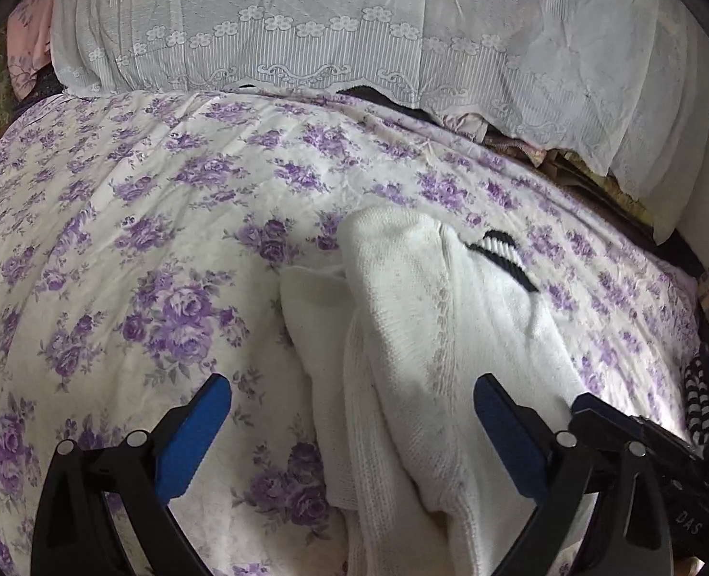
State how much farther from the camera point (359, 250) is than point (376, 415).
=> 25 millimetres.
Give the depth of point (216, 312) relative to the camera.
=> 157 millimetres.
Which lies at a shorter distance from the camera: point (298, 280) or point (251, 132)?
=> Point (298, 280).
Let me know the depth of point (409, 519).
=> 88 millimetres.
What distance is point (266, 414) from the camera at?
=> 139 millimetres.
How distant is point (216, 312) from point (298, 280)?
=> 55 millimetres.
